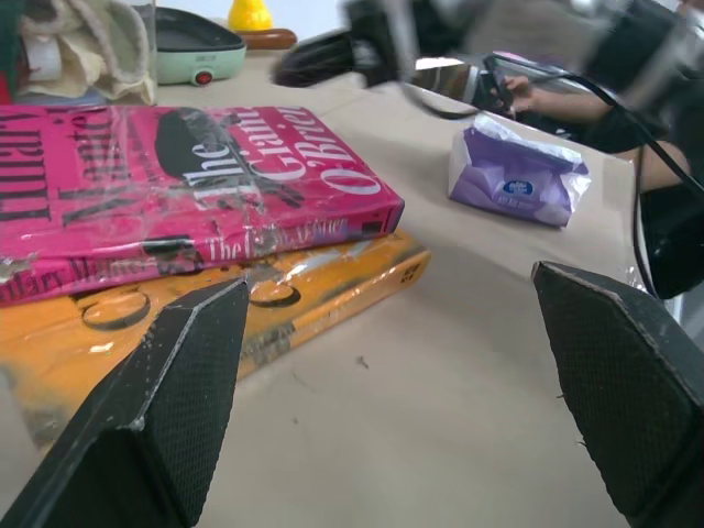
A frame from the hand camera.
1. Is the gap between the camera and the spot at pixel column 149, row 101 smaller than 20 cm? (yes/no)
No.
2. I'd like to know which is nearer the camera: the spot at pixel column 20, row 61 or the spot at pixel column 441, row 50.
The spot at pixel column 441, row 50.
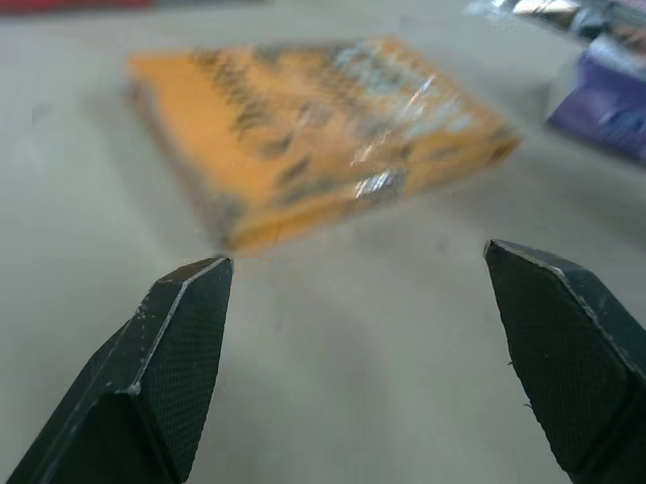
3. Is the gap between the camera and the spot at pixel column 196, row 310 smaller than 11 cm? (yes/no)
Yes.
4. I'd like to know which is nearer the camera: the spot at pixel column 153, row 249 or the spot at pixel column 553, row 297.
The spot at pixel column 553, row 297.
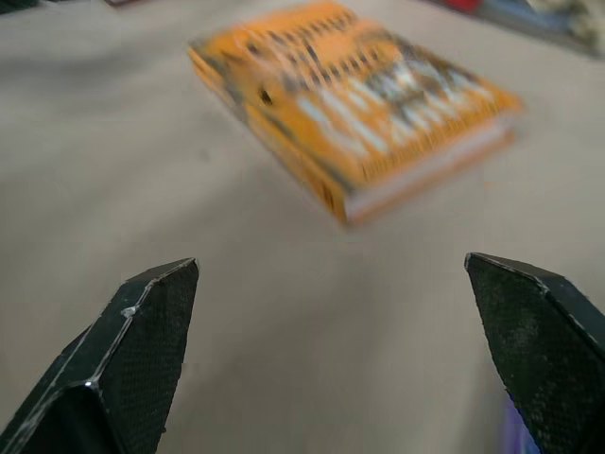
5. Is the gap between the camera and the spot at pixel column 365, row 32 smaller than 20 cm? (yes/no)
No.
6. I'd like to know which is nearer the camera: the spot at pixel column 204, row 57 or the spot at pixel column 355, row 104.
The spot at pixel column 355, row 104.
